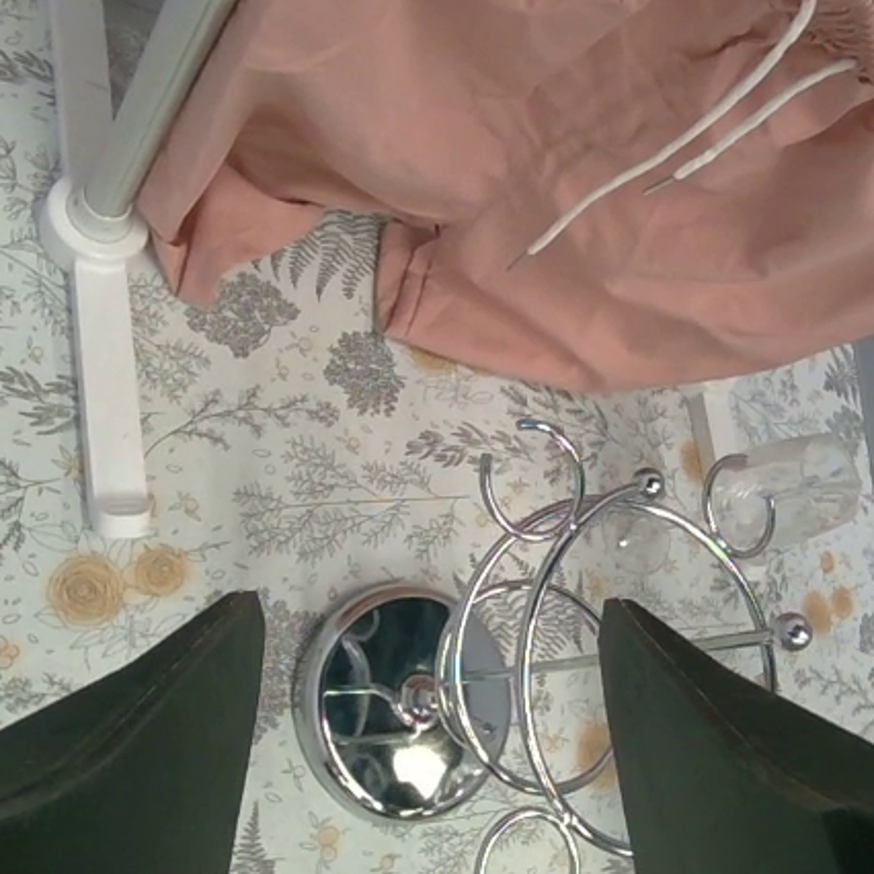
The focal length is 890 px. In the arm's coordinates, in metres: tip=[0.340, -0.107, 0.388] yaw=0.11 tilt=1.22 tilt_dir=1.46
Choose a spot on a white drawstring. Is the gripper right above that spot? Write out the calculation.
White drawstring: pixel (651, 163)
Spot straight below the gripper: (72, 711)
Offset right in the picture ~ 0.200 m
Offset up in the picture ~ 0.260 m
Picture right, in the arm's axes = (cos(yaw), sin(yaw)) = (cos(0.11), sin(0.11)) = (0.994, 0.110)
Picture up, in the arm's axes = (-sin(yaw), cos(yaw)) = (-0.110, 0.994)
Move = offset right * picture right + offset up * picture up = 0.200 * (0.994, 0.110) + 0.260 * (-0.110, 0.994) = (0.170, 0.280) m
New position = tip + move = (0.340, -0.107) + (0.170, 0.280) = (0.510, 0.173) m
Distance to move = sqrt(0.170**2 + 0.280**2) = 0.328 m
Lined up (within 0.02 m)? 0.328 >= 0.02, so no
